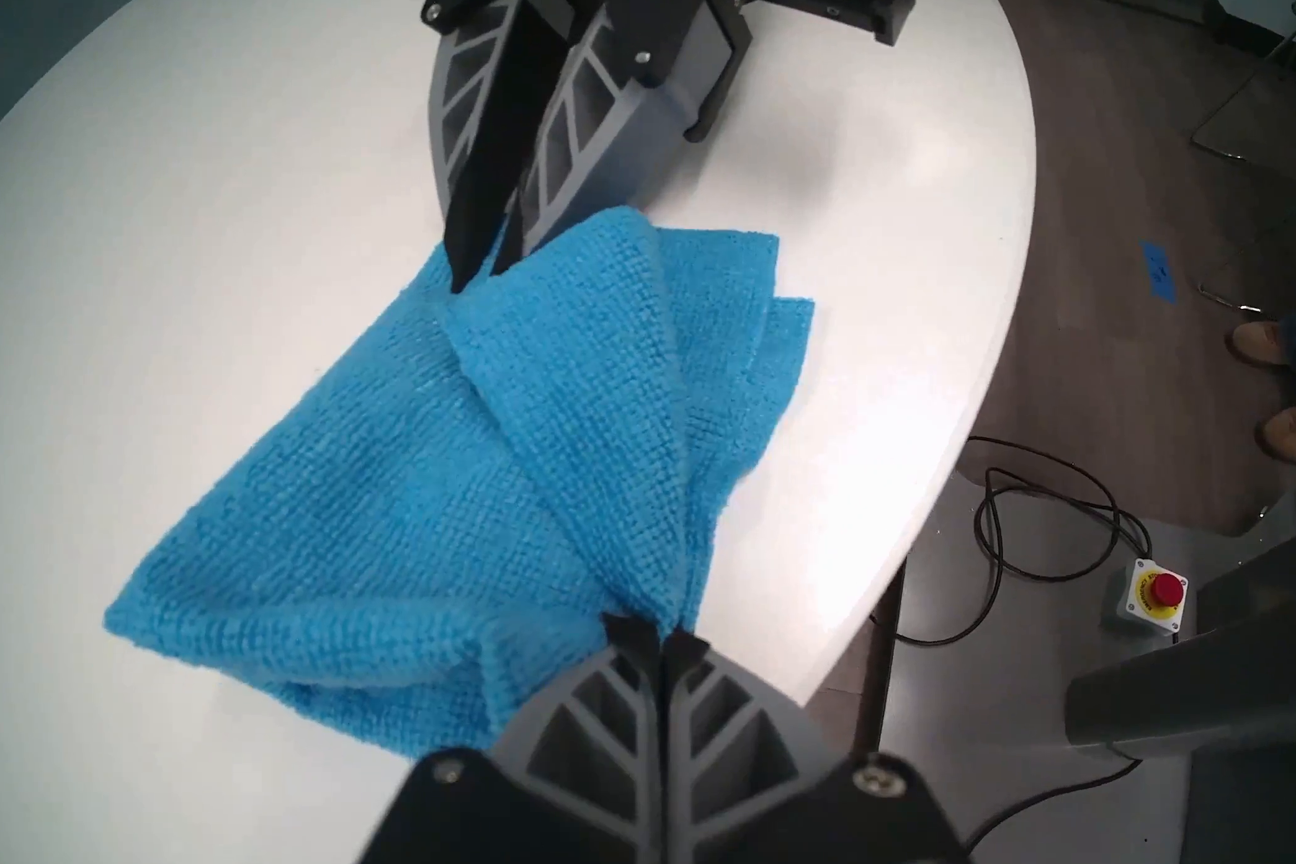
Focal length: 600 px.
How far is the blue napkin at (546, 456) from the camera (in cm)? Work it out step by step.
True span ~ 15.1 cm
Endpoints: (303, 713), (758, 234)
Span in the image = sqrt((758 - 303)**2 + (713 - 234)**2) = 661 px
Distance = focal length * true span / span in the image = 600 * 15.1 / 661 = 13.7 cm
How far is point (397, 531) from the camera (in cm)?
12.4
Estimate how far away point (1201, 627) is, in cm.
66.3
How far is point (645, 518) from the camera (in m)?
0.12
